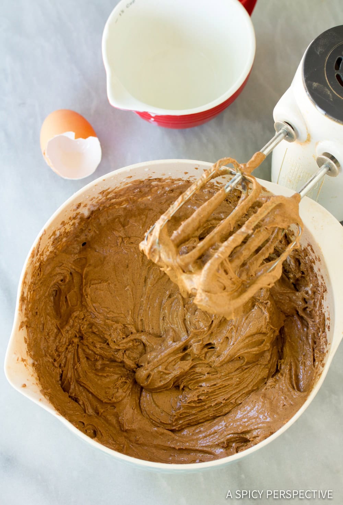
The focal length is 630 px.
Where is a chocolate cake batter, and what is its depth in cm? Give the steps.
Position in the image: (165, 339)
Opposite edges: (31, 278), (302, 401)
Span in pixels = √((302 - 31)² + (401 - 278)²) = 298 px
Physical span ≈ 19.4 cm
Distance from the camera = focal length × physical span / span in pixels = 630 × 19.4 / 298 = 41.0 cm
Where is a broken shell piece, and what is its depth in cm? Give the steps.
Position in the image: (70, 144)
Opposite edges: (53, 112), (86, 176)
Span in pixels = √((86 - 53)² + (176 - 112)²) = 72 px
Physical span ≈ 5.3 cm
Distance from the camera = focal length × physical span / span in pixels = 630 × 5.3 / 72 = 46.4 cm
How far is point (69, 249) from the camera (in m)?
0.42
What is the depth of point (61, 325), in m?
0.41
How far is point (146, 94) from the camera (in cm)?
46.5
